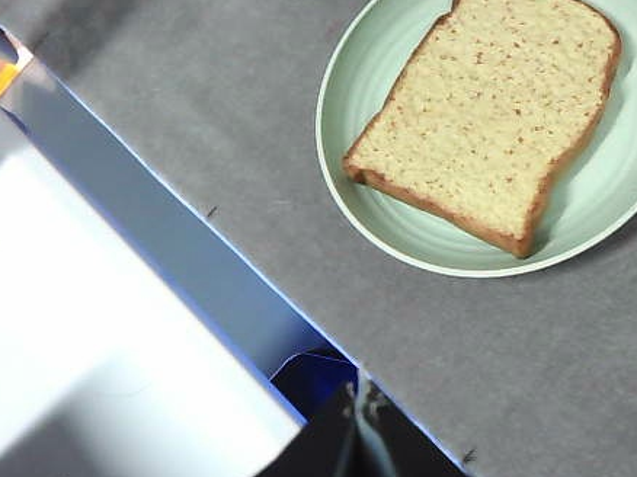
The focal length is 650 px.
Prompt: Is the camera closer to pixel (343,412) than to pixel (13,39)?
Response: Yes.

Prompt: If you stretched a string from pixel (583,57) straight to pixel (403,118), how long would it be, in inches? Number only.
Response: 4.0

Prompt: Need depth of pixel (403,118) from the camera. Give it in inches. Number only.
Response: 14.7

